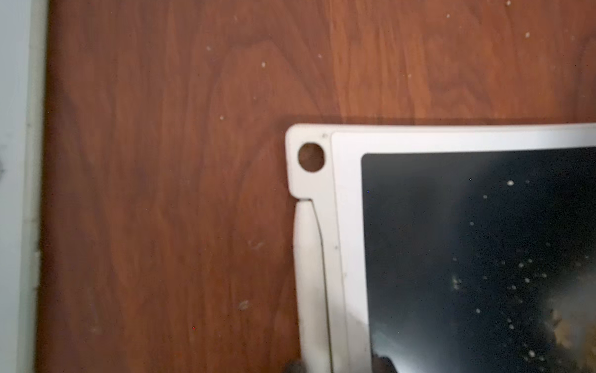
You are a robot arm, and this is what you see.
- In the actual world, pixel 237,106 is how far from pixel 5,170? In cm, please.
- 5.5 cm
- Tell me: pixel 511,84 or pixel 5,170, which is nearer the camera?
- Pixel 5,170
- Give me the range from the camera to pixel 405,77. In cm, please.
- 10.4 cm
